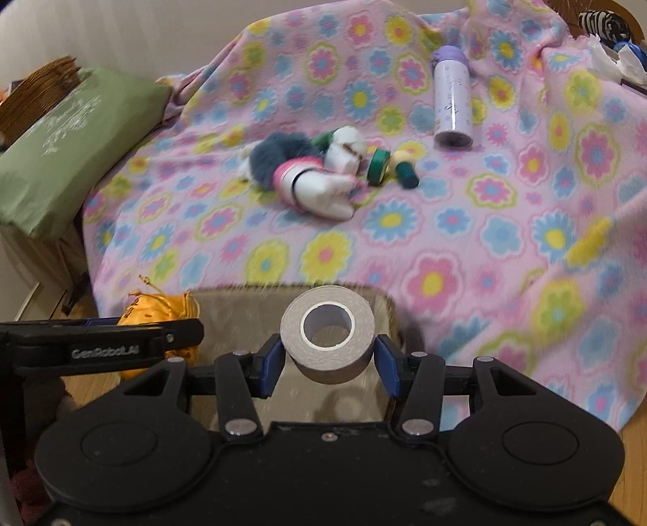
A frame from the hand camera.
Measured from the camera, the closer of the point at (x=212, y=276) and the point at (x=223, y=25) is the point at (x=212, y=276).
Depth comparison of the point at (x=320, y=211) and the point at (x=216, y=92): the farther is the point at (x=216, y=92).
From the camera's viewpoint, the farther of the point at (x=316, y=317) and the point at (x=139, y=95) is the point at (x=139, y=95).
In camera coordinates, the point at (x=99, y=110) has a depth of 43 cm.
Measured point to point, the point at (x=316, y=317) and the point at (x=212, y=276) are 23 cm apart.
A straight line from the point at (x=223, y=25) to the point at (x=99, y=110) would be 32 cm long.
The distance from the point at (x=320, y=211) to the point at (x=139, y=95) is 56 cm.
